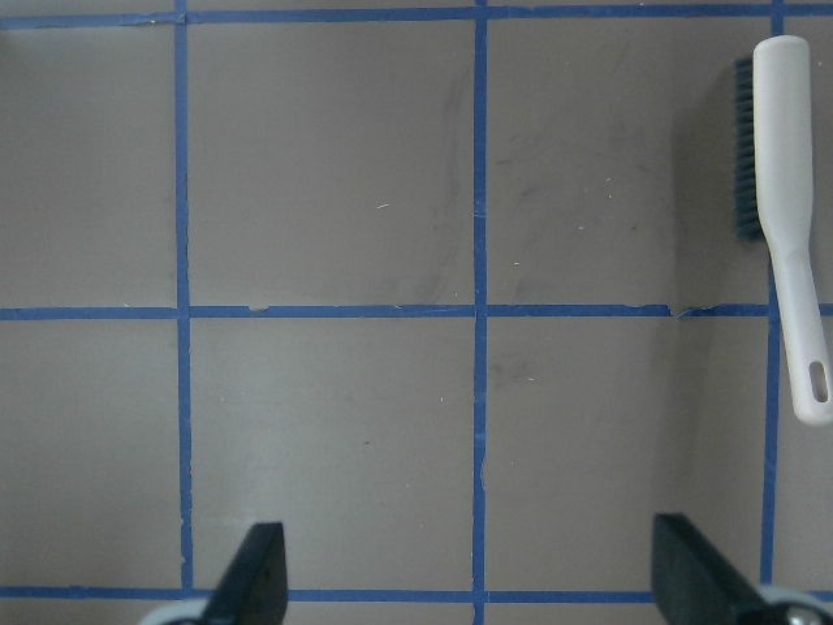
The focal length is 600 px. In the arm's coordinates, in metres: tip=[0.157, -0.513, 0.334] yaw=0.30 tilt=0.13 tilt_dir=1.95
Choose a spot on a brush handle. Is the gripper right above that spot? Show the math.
Brush handle: pixel (782, 57)
Where the gripper would land: (442, 393)
Offset right in the picture ~ 0.246 m
Offset up in the picture ~ 0.240 m
Picture right, in the arm's axes = (cos(yaw), sin(yaw)) = (cos(0.30), sin(0.30)) = (0.955, 0.296)
Picture up, in the arm's axes = (-sin(yaw), cos(yaw)) = (-0.296, 0.955)
Move = offset right * picture right + offset up * picture up = 0.246 * (0.955, 0.296) + 0.240 * (-0.296, 0.955) = (0.164, 0.302) m
Goal = tip + move = (0.157, -0.513) + (0.164, 0.302) = (0.321, -0.211) m
Distance to move = sqrt(0.164**2 + 0.302**2) = 0.344 m
Lined up (within 0.02 m)? 0.344 >= 0.02, so no
